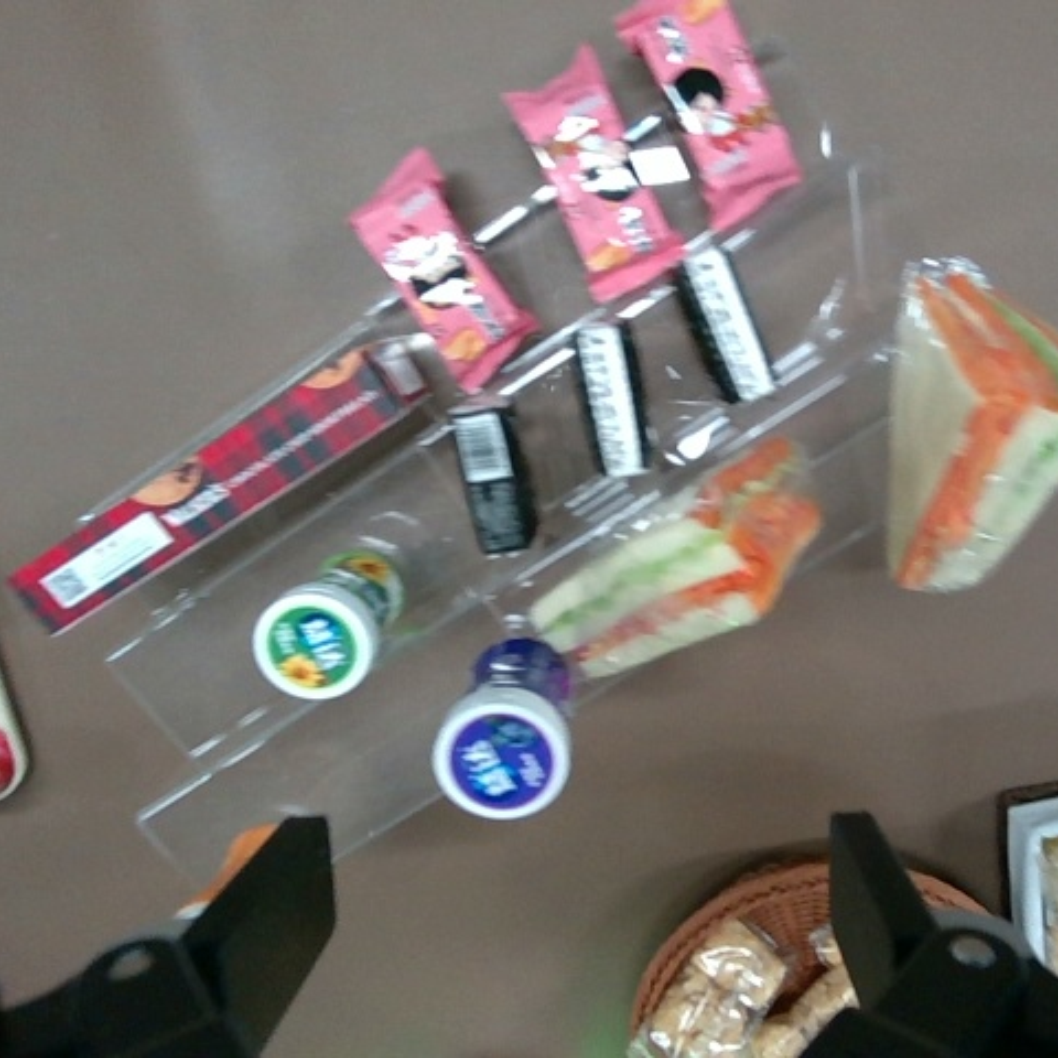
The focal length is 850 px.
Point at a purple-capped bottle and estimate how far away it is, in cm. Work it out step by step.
Location: (501, 750)
Edges: (439, 731), (566, 728)
Span in the image = √((566 - 439)² + (731 - 728)²) = 127 px
Actual span ≈ 5.3 cm
Distance from the camera = focal length × actual span / span in the image = 850 × 5.3 / 127 = 35.5 cm
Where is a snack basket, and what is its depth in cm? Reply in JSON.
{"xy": [776, 970], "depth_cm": 58.1}
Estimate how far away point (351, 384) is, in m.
0.435
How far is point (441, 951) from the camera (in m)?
0.642
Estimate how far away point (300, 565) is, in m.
0.557
